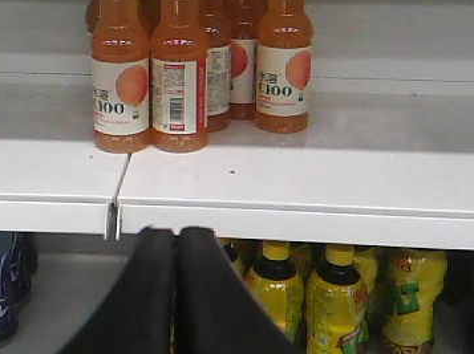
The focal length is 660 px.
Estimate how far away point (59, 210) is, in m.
0.63
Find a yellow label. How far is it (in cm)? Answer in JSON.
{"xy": [335, 305], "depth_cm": 71.3}
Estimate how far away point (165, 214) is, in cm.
61.9
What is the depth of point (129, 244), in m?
1.05
